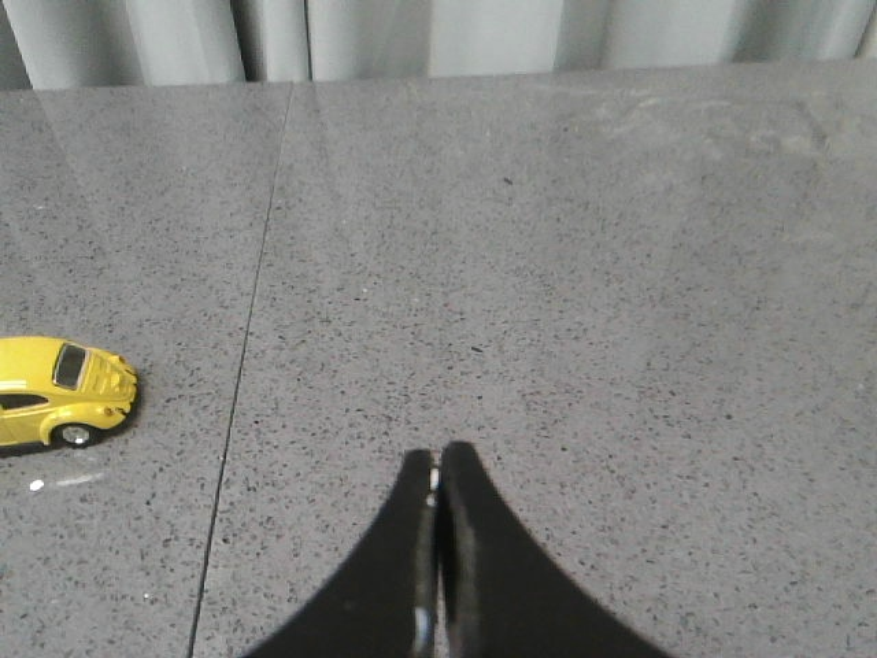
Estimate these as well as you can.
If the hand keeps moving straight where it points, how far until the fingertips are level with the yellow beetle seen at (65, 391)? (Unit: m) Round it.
Roughly 0.17 m.
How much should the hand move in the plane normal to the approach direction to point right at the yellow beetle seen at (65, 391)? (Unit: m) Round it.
The gripper should go 0.17 m left and 0.07 m down.
